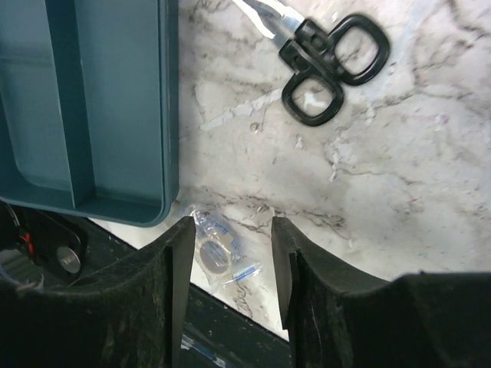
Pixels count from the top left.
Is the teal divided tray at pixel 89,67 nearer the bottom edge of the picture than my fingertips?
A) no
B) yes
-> A)
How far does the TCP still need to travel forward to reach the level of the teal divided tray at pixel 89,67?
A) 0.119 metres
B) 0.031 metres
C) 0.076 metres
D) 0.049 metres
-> A)
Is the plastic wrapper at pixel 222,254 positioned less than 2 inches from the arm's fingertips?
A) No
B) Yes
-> A)
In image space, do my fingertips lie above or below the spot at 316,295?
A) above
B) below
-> A)
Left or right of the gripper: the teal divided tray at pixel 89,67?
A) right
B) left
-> B)
